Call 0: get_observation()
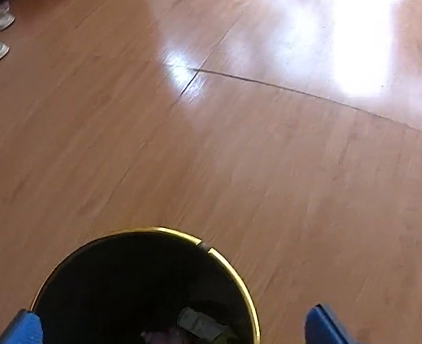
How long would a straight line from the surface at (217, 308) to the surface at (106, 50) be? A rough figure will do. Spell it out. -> Eighty-six centimetres.
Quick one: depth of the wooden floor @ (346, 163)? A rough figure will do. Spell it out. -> Sixty-six centimetres.
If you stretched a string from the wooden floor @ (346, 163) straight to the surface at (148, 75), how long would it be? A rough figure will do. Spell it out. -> Fifty-five centimetres.
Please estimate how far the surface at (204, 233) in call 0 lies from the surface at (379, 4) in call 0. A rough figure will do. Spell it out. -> Ninety-six centimetres.
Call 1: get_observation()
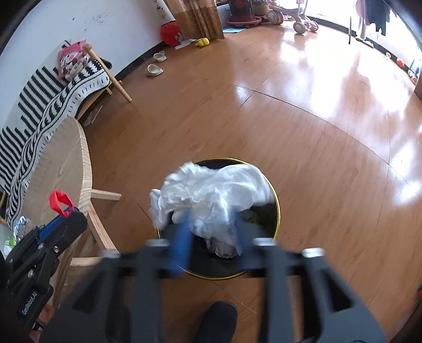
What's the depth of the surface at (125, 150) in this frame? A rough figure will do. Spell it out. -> Eighty-four centimetres.
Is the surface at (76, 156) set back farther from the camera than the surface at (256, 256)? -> Yep.
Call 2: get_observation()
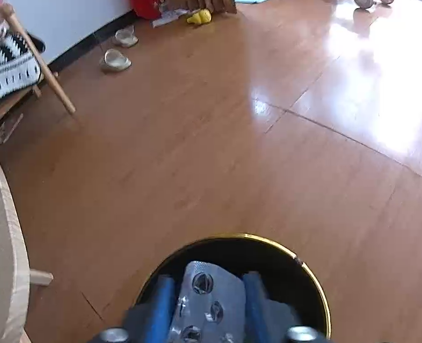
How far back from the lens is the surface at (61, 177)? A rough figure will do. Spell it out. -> Ninety-one centimetres.
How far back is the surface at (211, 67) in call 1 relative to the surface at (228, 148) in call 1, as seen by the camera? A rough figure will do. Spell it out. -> Thirty-four centimetres.
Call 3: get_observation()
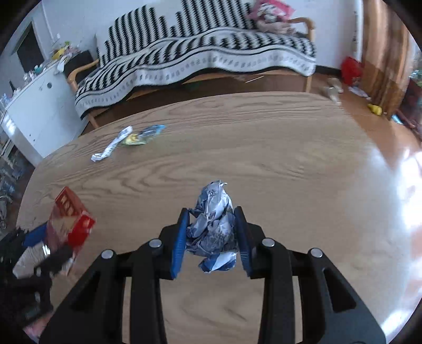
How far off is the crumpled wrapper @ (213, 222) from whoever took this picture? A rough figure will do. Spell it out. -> Ten centimetres.
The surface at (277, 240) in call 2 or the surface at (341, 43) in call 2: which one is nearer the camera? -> The surface at (277, 240) in call 2.
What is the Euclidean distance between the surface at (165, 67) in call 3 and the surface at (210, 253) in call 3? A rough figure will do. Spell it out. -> Ninety centimetres.
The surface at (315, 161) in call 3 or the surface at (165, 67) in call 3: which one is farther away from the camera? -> The surface at (165, 67) in call 3.
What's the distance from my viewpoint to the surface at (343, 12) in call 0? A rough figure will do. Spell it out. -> Ninety-seven centimetres.
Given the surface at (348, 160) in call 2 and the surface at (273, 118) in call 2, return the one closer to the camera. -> The surface at (348, 160) in call 2.
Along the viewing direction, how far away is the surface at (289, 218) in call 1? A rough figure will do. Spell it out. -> Forty-seven centimetres.
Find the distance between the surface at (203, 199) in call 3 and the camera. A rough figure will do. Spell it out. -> Twelve centimetres.
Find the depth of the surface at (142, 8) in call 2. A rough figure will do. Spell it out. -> One hundred eighty centimetres.
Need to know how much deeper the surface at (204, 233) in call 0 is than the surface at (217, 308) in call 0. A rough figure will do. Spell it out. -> Thirteen centimetres.
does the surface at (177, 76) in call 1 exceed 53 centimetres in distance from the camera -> Yep.
